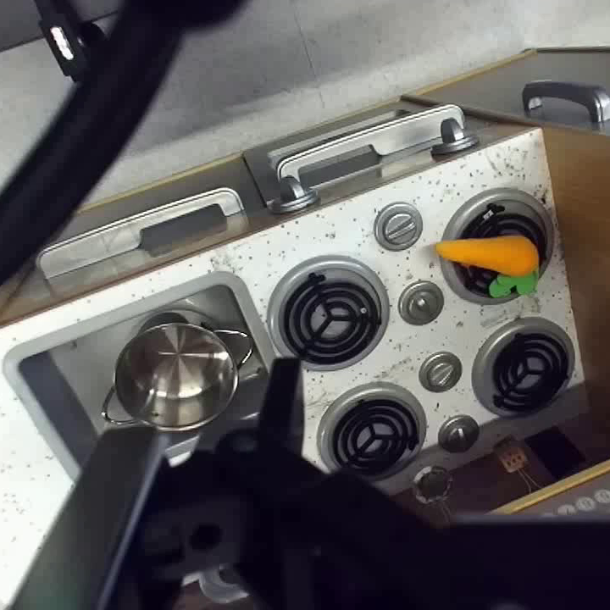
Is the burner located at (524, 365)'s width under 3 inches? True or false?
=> false
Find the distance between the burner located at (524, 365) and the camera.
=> Measured from the camera, the burner located at (524, 365) is 73.7 centimetres away.
